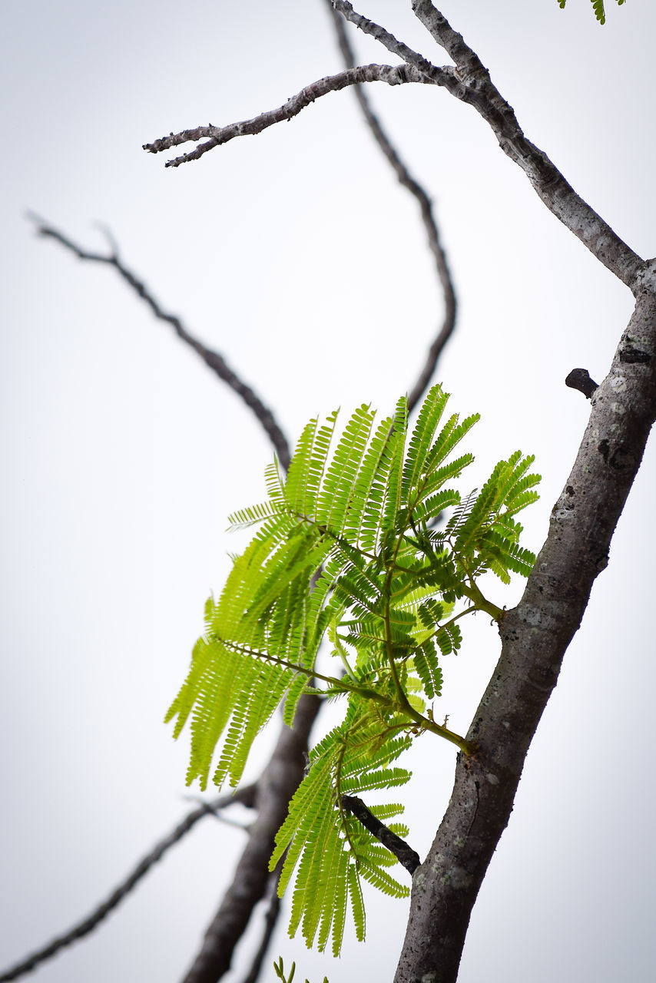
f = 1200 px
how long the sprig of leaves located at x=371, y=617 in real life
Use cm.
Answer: Roughly 30.5 cm.
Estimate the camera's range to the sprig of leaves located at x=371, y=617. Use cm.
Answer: Roughly 65.6 cm.
